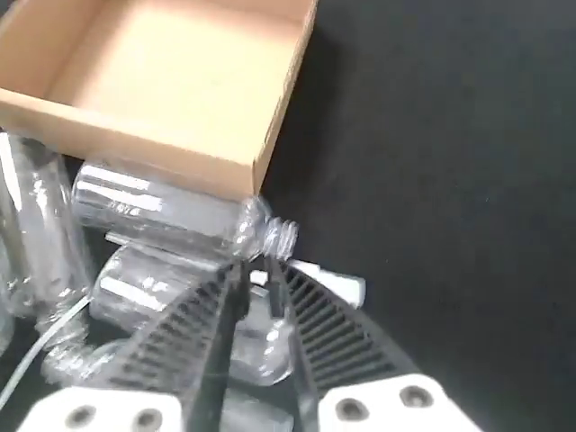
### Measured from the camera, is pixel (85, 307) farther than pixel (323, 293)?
yes

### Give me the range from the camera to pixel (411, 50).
28.5 centimeters

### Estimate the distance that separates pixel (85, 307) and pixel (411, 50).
25.9 centimeters

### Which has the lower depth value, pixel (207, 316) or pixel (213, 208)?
pixel (207, 316)

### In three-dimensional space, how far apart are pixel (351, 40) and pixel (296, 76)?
5.2 centimeters

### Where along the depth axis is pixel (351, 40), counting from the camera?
28.7 centimeters

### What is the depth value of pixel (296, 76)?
27.0 centimeters

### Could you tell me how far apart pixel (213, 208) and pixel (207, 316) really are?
9.9 centimeters

